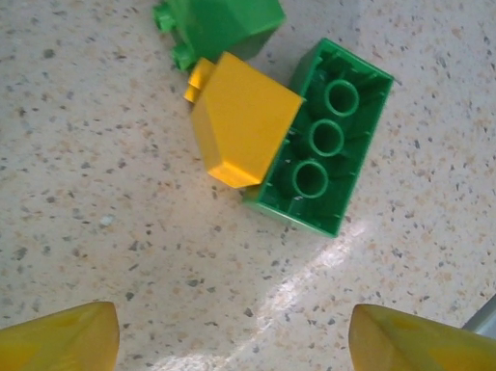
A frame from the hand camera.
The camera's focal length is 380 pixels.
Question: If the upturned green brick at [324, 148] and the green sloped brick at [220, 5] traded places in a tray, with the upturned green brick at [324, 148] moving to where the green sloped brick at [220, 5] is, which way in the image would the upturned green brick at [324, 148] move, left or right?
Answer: left

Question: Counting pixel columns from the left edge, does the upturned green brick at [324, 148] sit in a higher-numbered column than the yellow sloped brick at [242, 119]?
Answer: yes

